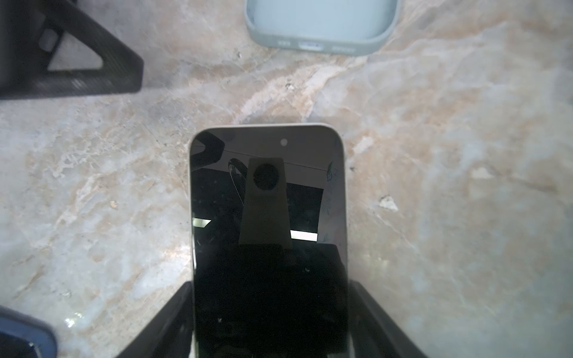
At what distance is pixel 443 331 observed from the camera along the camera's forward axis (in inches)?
3.68

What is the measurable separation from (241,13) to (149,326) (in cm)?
14.2

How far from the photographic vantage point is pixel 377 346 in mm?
62

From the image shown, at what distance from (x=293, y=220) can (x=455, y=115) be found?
9.0cm

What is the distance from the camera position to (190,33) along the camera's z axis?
11.6 centimetres

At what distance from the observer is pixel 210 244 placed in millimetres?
92

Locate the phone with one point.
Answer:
(267, 217)

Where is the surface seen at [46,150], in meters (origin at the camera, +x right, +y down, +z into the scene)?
(-0.145, -0.018, 0.129)

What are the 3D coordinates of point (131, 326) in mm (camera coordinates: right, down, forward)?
(-81, 80, 117)

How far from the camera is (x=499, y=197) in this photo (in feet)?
0.30

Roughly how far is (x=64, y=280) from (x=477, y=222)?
23.0 centimetres

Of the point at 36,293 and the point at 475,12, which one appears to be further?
the point at 36,293

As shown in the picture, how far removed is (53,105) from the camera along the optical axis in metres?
0.13

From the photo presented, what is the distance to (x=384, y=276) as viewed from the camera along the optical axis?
0.10 m

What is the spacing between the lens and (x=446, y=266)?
0.309 feet

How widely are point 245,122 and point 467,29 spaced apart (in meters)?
0.12

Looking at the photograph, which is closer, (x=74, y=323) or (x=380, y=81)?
(x=380, y=81)
